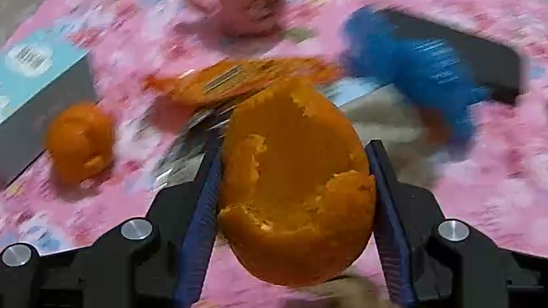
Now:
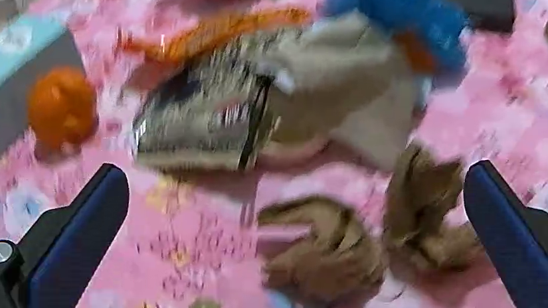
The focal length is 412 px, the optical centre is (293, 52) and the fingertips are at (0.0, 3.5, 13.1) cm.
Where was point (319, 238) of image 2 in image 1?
[341, 305]
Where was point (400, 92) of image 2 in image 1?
[422, 169]
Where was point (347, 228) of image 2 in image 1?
[368, 297]
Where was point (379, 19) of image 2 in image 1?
[411, 98]
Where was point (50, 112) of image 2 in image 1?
[73, 149]
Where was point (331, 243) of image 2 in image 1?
out of view
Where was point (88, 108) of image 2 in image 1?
[108, 145]
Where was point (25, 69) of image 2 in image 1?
[42, 95]
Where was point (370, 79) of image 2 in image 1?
[399, 158]
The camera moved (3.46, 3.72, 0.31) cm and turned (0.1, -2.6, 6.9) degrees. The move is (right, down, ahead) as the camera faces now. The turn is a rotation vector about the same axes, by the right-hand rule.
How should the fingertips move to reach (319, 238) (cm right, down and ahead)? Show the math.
Match in image 1: (341, 305)
Lens distortion: too large to triangulate
Depth ≈ 14.6 cm
Right of the camera ≈ 1.0 cm
Down from the camera ≈ 7.1 cm
From the fingertips = (right, down, depth) - fingertips = (1.0, 7.1, 14.6) - (0.0, 3.5, 13.1) = (1.0, 3.6, 1.5) cm
If I closed now, would that point be between the fingertips? no
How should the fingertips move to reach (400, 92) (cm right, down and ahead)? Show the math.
Match in image 1: (422, 169)
Lens distortion: too large to triangulate
Depth ≈ 22.2 cm
Right of the camera = (x - centre x) × depth / focal length = (400 - 293) × 22.2 / 412 = 5.8 cm
Down from the camera = (y - centre y) × depth / focal length = (92 - 52) × 22.2 / 412 = 2.2 cm
From the fingertips = (right, down, depth) - fingertips = (5.8, 2.2, 22.2) - (0.0, 3.5, 13.1) = (5.8, -1.3, 9.1) cm
If I closed now, would that point be between the fingertips? no
